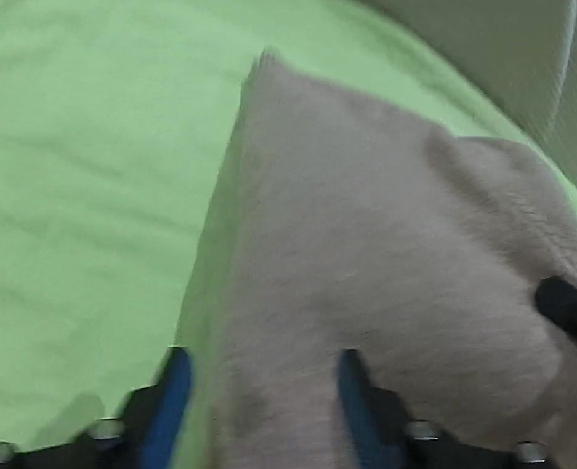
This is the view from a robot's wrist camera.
Q1. Distance of the spot at x=83, y=357 from the lens (centimetres)? Round it. Just the number.
A1. 15

Q2. How far is the spot at x=49, y=436 from me, looking through this camera (centimetres)? Round it. Just the number.
A2. 13

Q3. depth of the spot at x=182, y=334
In centimetres, please. Round it. Just the number.
A3. 17

Q4. What's the distance between the spot at x=357, y=396 and the spot at x=182, y=334 (centimetres)? Round it. Just the number.
A4. 10

Q5. Can you measure the spot at x=49, y=436 to the spot at x=83, y=357 (centimetres)? Round it. Just the number.
A5. 4

Q6. What's the depth of the spot at x=468, y=114 in this frame (centimetres)? Round it. Just the number.
A6. 39

Q7. Would you say the spot at x=438, y=383 sits under 9 centimeters away from the camera? Reply YES or NO.
A7. NO

